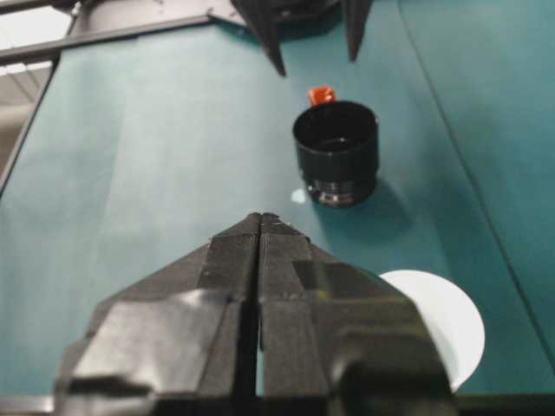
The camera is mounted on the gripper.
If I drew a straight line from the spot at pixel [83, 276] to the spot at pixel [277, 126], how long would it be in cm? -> 24.4 cm
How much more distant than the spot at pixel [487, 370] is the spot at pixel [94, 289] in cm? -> 9.6 cm
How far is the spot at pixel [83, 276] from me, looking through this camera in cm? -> 45.9 cm
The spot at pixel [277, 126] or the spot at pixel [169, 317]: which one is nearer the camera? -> The spot at pixel [169, 317]
